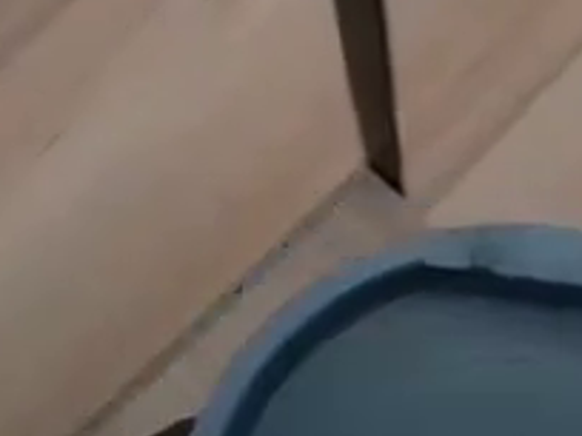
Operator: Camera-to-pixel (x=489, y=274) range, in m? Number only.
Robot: 0.089
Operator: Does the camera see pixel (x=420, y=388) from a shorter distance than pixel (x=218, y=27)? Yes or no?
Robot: yes
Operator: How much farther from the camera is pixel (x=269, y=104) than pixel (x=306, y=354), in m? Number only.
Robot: 0.155
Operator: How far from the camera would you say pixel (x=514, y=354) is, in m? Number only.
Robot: 0.090
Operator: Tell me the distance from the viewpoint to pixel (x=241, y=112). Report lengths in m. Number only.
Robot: 0.248
